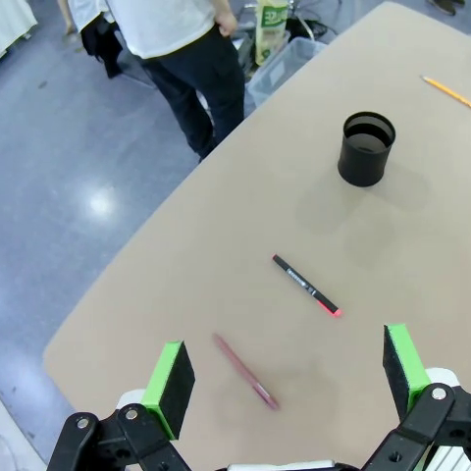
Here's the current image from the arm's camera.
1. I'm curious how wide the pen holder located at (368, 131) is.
0.074 meters.
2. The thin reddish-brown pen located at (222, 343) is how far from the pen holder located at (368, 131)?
0.407 meters.
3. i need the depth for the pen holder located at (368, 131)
0.558 meters.
